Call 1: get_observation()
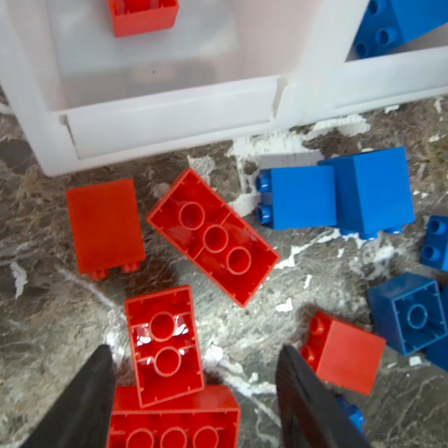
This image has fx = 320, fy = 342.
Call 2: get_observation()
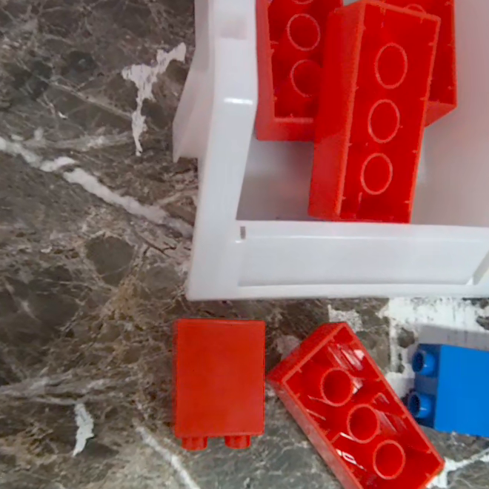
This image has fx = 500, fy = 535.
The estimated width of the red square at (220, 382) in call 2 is 3cm.
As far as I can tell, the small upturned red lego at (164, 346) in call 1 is 15cm from the camera.
